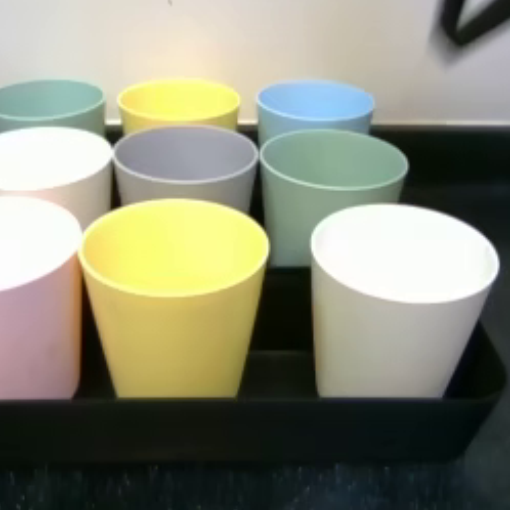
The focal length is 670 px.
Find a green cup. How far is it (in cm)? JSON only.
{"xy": [334, 168], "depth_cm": 36.7}
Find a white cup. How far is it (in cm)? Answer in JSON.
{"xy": [406, 263], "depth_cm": 29.3}
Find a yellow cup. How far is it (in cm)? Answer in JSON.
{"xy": [175, 250], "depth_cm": 29.9}
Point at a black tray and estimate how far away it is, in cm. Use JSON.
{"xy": [275, 425], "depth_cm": 27.3}
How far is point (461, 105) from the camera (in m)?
0.49
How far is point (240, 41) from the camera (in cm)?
45.3
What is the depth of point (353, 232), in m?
0.29
